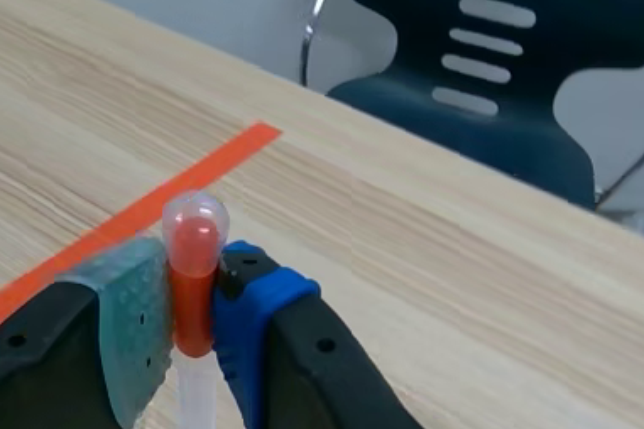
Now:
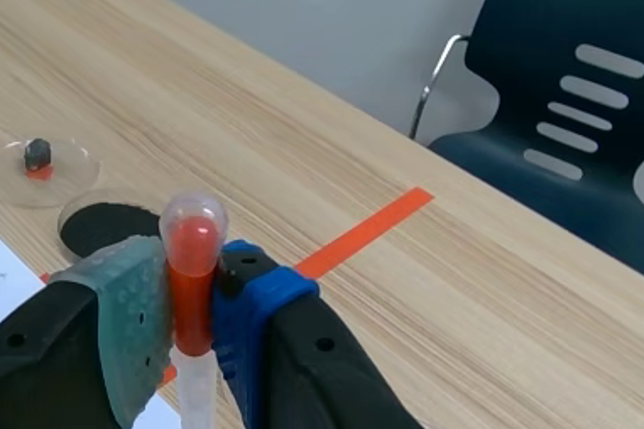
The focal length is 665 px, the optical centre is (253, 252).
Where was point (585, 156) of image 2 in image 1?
[498, 87]
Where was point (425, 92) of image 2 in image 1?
[307, 32]
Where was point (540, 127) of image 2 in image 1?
[445, 60]
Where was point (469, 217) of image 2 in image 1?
[330, 152]
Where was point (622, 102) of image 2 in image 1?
[530, 19]
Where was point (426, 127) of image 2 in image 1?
[318, 75]
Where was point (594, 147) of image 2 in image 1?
[506, 76]
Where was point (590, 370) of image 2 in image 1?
[504, 342]
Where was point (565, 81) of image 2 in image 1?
[464, 3]
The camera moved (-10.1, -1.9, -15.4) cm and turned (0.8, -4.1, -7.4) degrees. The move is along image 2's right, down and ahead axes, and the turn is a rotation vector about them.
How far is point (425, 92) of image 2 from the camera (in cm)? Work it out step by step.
Match in image 1: (307, 32)
Lens distortion: small
Without the rotation = (307, 32) rotated by (-0.8, 4.1, 7.4) degrees = (382, 52)
Parallax in x = 382 - 425 = -43 px
Pixels from centre = 382 - 253 = 129 px
Depth = (focal length * move right - pixels from centre * move ahead) / parallax = (665 * (-10.1) - 129 * (-15.4)) / (-43) = (-6716.5 - (-1986.6)) / (-43) = -4729.9 / (-43) = 110.0 cm
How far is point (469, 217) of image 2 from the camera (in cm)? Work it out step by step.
Match in image 1: (330, 152)
Lens distortion: small
Without the rotation = (330, 152) rotated by (-0.8, 4.1, 7.4) degrees = (390, 174)
Parallax in x = 390 - 469 = -79 px
Pixels from centre = 390 - 253 = 137 px
Depth = (focal length * move right - pixels from centre * move ahead) / parallax = (665 * (-10.1) - 137 * (-15.4)) / (-79) = (-6716.5 - (-2109.8)) / (-79) = -4606.7 / (-79) = 58.3 cm
